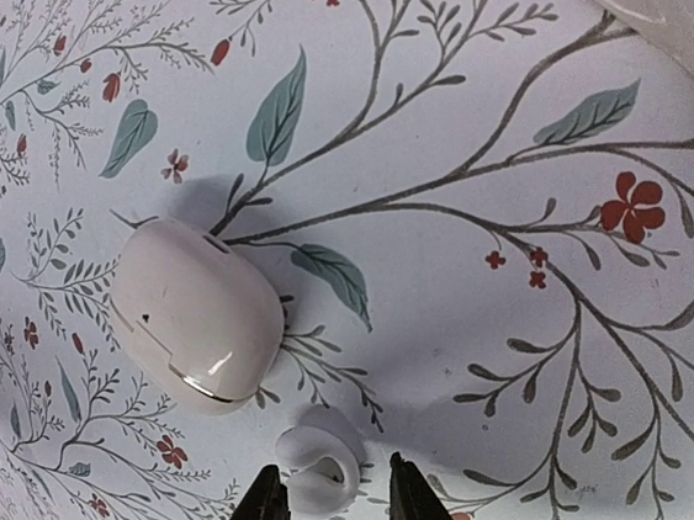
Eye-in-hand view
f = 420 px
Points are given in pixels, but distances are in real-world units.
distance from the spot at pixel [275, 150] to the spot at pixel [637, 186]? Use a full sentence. The distance from the spot at pixel [275, 150] to the spot at pixel [637, 186] is 9.0 centimeters.
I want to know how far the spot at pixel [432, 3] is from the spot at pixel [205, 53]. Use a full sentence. The direct distance between the spot at pixel [432, 3] and the spot at pixel [205, 53] works out to 6.9 centimeters.
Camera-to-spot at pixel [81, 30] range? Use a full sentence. In camera coordinates, the spot at pixel [81, 30] has a depth of 13.6 centimeters.
